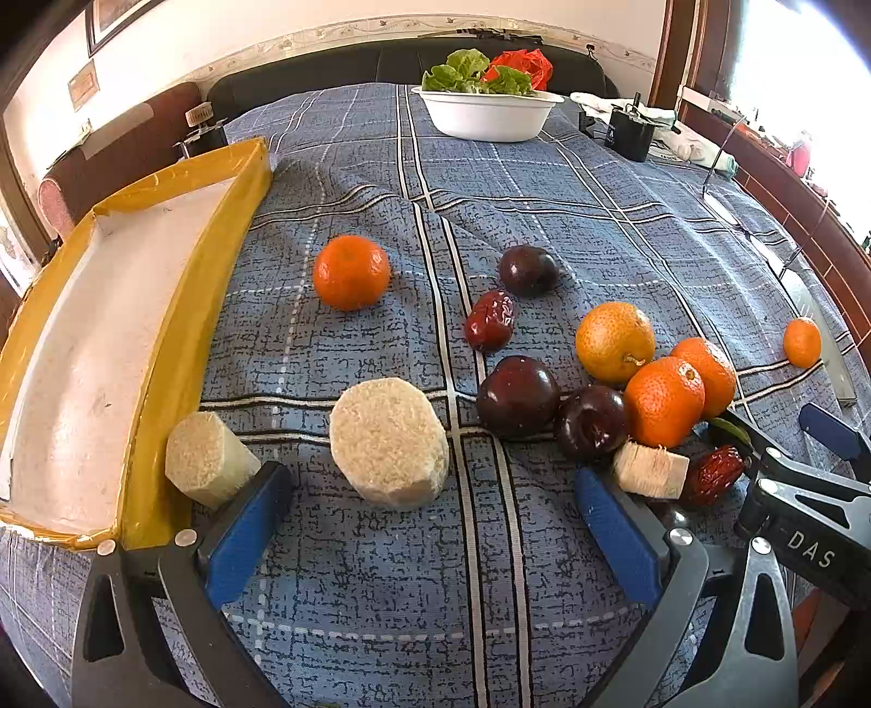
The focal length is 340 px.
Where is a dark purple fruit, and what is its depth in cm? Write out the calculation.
Location: (518, 399)
Edges: (491, 432), (545, 366)
Apparent size = sqrt((545 - 491)**2 + (432 - 366)**2) = 85 px
Actual size ~ 2.9 cm
Depth = focal length * actual size / apparent size = 340 * 2.9 / 85 = 11.6 cm
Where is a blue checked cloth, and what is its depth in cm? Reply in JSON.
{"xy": [482, 598], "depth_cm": 8.7}
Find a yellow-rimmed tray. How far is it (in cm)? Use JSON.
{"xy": [170, 256], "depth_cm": 18.3}
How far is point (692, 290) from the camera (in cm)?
16.7
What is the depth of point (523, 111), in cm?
22.5
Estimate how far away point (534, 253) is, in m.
0.15
